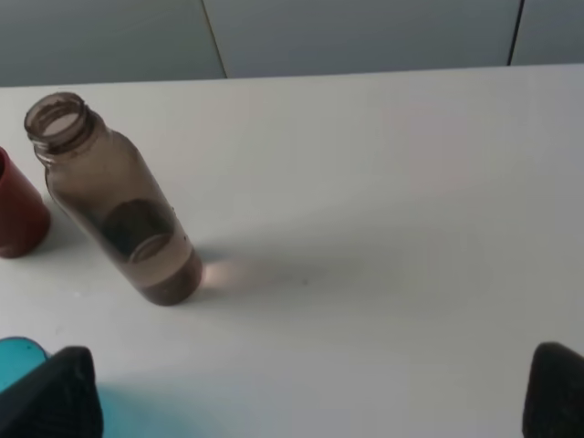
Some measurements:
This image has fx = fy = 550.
**Question:** How much jaw opening does the bottle near column 113, row 201 require in centimeters?
**Answer:** 6.4

